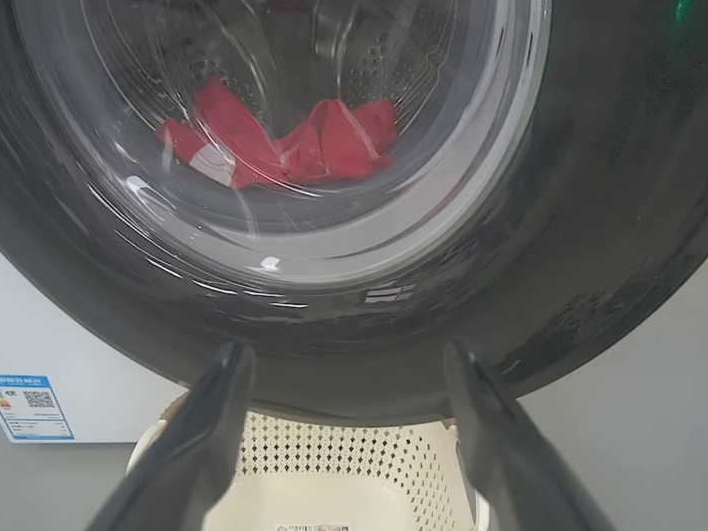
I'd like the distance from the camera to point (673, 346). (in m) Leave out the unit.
0.863
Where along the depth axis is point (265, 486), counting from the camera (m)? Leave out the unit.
0.507
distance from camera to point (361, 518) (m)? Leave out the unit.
0.498
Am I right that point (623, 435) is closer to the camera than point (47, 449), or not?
no
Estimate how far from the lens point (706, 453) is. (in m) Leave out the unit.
0.673
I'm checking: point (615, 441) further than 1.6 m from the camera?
no
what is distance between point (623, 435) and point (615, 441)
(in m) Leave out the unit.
0.022
